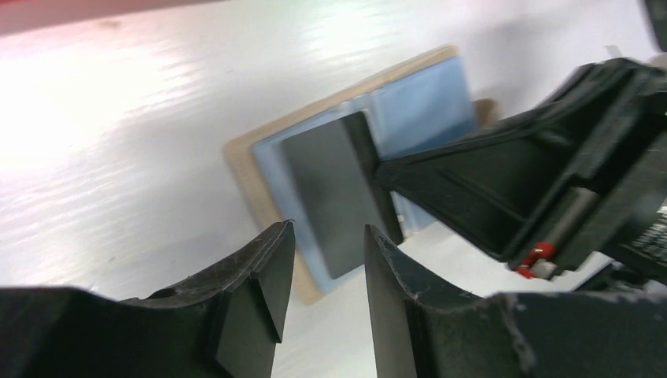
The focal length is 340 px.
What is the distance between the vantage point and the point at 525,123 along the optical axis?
159mm

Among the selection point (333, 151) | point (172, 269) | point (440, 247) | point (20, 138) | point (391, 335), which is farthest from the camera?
point (440, 247)

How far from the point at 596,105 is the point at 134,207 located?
209 millimetres

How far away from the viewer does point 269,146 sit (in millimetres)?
177

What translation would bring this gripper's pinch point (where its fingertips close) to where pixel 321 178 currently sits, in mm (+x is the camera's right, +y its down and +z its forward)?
(-5, -25, 43)

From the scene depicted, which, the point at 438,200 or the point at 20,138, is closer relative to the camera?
the point at 20,138

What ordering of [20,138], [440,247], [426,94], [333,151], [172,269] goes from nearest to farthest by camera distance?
[20,138] < [172,269] < [333,151] < [426,94] < [440,247]

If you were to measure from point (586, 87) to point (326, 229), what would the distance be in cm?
14.3

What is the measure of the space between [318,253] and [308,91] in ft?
0.303

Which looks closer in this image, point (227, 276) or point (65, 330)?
point (65, 330)

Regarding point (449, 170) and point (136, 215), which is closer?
point (136, 215)

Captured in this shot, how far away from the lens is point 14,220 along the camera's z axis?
137 millimetres

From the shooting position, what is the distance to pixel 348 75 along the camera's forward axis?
194 mm

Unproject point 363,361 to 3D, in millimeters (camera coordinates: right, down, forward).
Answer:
(18, 118, 237)

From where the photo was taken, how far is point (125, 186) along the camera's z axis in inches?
6.02

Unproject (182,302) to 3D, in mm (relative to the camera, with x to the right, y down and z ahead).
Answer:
(-29, 20, 63)

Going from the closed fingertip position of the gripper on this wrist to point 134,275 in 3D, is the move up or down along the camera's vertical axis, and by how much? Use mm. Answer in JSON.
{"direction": "down", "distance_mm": 22}

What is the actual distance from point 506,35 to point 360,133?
0.143 metres

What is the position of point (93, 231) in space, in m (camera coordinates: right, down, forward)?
(-0.109, 0.017, 0.150)

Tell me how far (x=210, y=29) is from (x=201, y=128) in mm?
46

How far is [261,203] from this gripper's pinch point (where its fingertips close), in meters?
0.050

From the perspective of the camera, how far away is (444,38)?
22.0 cm

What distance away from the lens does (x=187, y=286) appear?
0.256 feet

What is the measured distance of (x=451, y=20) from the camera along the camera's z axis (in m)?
0.221

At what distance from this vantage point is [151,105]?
5.99 inches

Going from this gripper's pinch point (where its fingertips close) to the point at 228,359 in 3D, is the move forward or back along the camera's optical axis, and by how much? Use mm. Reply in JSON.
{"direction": "back", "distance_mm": 83}

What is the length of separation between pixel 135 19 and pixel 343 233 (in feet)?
0.482
